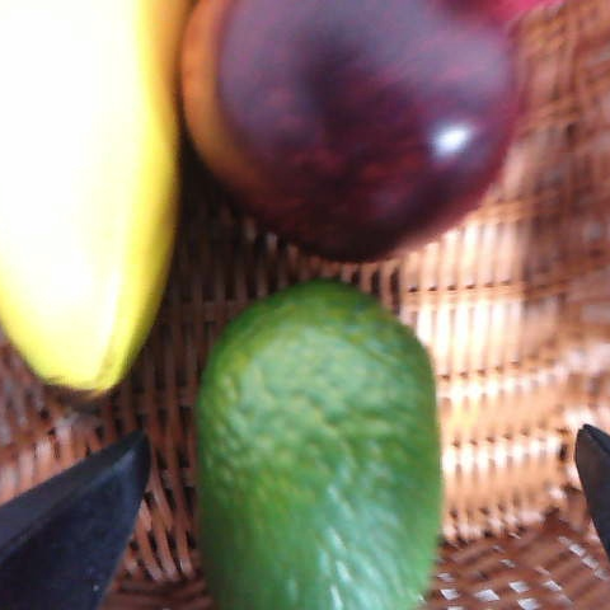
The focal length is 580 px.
[request] Two claims: the dark maroon fruit at x=356, y=113 is to the left of the yellow banana at x=70, y=191, or the dark maroon fruit at x=356, y=113 is to the right of the yellow banana at x=70, y=191, from the camera's view. Which direction appears in the true claim: left or right?
[A] right
[B] left
[reply] A
[request] A crop window starts centred on the image; to bring it closer to the yellow banana at x=70, y=191, should it slide right or left?
[A] left
[B] right
[reply] A
[request] In a top-to-bottom list of what's in the photo, would the avocado at x=317, y=458 be placed after the yellow banana at x=70, y=191?
[A] no
[B] yes
[reply] B
[request] The wicker basket at x=609, y=254 lands on which side, right or left, if the image is flipped side-to-side?
[A] left
[B] right
[reply] A
